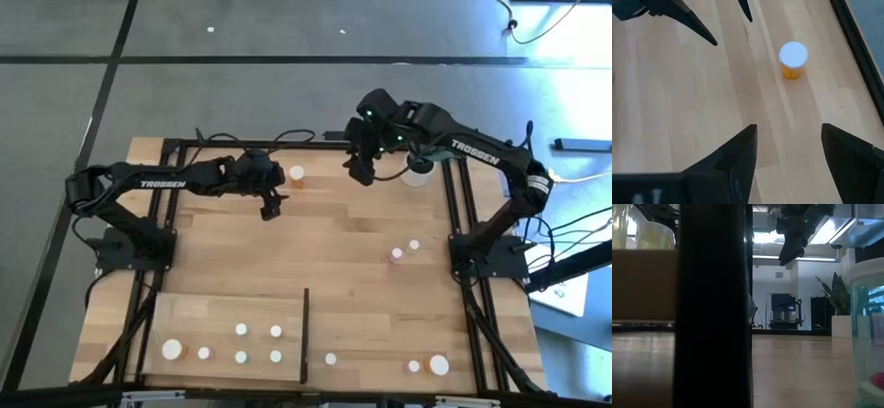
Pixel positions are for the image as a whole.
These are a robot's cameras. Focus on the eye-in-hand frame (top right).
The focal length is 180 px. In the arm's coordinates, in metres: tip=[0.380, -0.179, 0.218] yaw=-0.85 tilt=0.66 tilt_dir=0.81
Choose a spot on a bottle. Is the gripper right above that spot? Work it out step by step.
Bottle: pixel (792, 59)
Spot straight below the gripper: (789, 150)
Error right in the picture: about 0.008 m
Error up in the picture: about 0.136 m
Picture right, in the arm's axes = (cos(yaw), sin(yaw)) = (cos(-0.85), sin(-0.85)) = (0.660, -0.751)
Picture up, in the arm's axes = (-sin(yaw), cos(yaw)) = (0.751, 0.660)
Move = error right * picture right + error up * picture up = 0.008 * (0.660, -0.751) + 0.136 * (0.751, 0.660) = (0.107, 0.084) m
Target = tip + move = (0.380, -0.179) + (0.107, 0.084) = (0.487, -0.095) m
Length of the move = sqrt(0.107^2 + 0.084^2) = 0.136 m
Lined up (within 0.02 m)? 0.136 >= 0.02, so no
